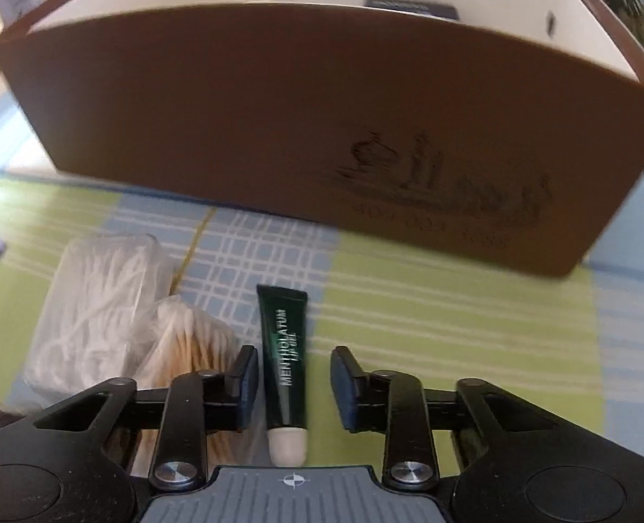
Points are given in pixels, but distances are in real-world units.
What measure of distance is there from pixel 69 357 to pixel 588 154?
0.225 meters

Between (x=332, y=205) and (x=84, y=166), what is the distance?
0.170m

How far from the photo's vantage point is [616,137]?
0.112 metres

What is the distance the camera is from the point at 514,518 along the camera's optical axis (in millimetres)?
44

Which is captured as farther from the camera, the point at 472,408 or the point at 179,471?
the point at 472,408

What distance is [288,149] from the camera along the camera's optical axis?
17.1 cm

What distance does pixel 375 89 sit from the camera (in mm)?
132

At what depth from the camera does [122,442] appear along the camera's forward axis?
69 mm

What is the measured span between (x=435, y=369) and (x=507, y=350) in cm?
3.7

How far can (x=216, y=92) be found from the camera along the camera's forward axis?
15.2 centimetres

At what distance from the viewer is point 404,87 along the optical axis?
0.128 m

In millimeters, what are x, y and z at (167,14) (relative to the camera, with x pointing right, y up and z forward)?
(-56, 93, 122)

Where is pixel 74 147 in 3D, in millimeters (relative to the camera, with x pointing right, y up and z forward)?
(-157, 73, 214)

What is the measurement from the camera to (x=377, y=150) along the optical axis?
0.156m

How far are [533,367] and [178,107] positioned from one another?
0.203 meters

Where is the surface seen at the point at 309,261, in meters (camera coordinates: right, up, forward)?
(-0.006, 0.000, 0.202)

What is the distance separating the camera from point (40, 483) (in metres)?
0.044

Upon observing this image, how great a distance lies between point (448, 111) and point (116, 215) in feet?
0.648

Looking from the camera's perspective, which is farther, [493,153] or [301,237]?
[301,237]

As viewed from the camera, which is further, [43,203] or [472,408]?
[43,203]

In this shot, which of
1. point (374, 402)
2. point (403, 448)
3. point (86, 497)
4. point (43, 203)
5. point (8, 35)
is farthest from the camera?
point (43, 203)

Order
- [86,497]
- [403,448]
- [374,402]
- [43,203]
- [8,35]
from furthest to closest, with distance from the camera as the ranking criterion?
[43,203]
[8,35]
[374,402]
[403,448]
[86,497]

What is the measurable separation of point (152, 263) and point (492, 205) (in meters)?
0.154
